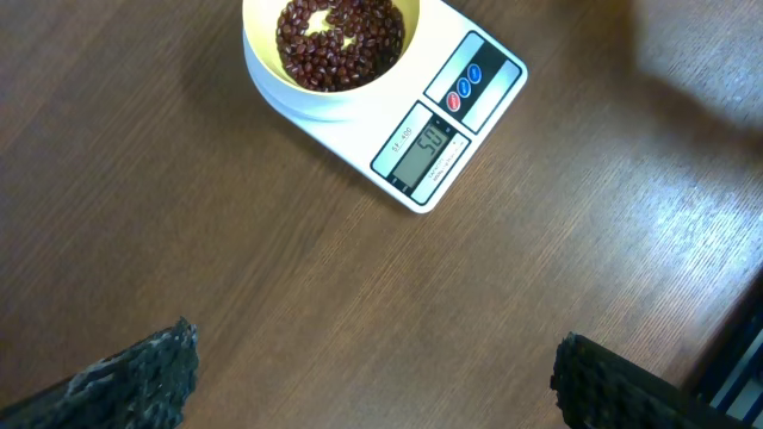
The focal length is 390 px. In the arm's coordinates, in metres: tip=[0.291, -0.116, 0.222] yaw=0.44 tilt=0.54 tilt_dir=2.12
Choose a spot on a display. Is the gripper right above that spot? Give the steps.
Display: pixel (427, 147)
Where the gripper would land: (397, 277)
Offset right in the image ≈ 0.024 m
Offset up in the image ≈ 0.106 m
Image right, in the arm's axes = (cos(yaw), sin(yaw)) = (cos(0.44), sin(0.44)) = (0.905, 0.426)
Image up, in the arm's axes = (-sin(yaw), cos(yaw)) = (-0.426, 0.905)
Move = offset right · image right + offset up · image up = 0.024 · (0.905, 0.426) + 0.106 · (-0.426, 0.905) = (-0.023, 0.106) m
Goal = tip + move = (0.291, -0.116) + (-0.023, 0.106) = (0.268, -0.010) m
Length of the move = √((-0.023)² + 0.106²) = 0.108 m
Lined up (within 0.02 m)? 0.108 ≥ 0.02, so no
